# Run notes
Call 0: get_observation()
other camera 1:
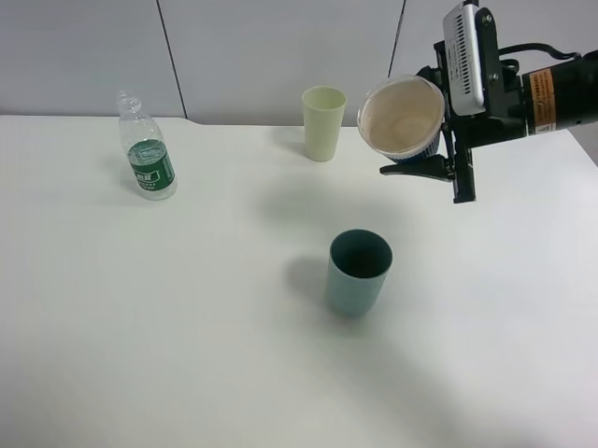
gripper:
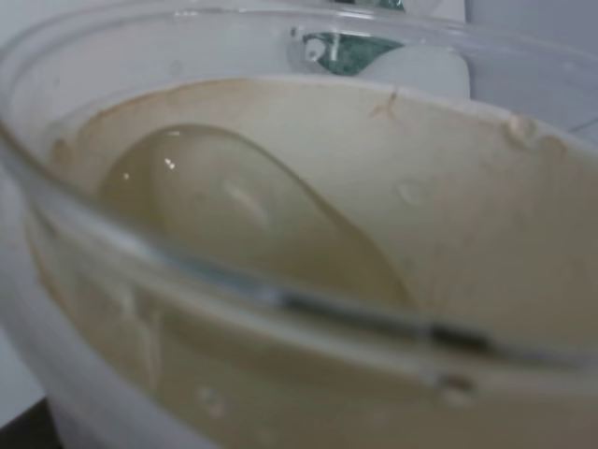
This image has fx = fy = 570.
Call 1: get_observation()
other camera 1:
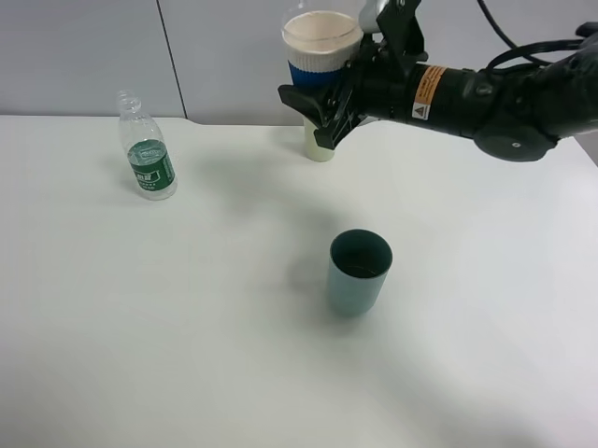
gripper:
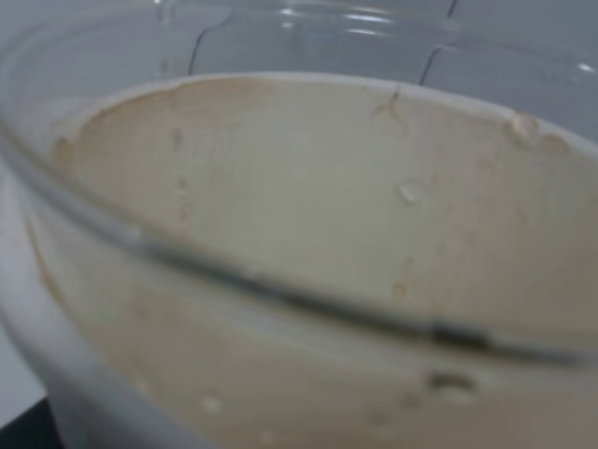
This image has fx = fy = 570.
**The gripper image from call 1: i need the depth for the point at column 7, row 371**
Estimated at 0.321 metres.

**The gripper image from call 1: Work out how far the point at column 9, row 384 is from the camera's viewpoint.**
It's roughly 0.318 metres from the lens.

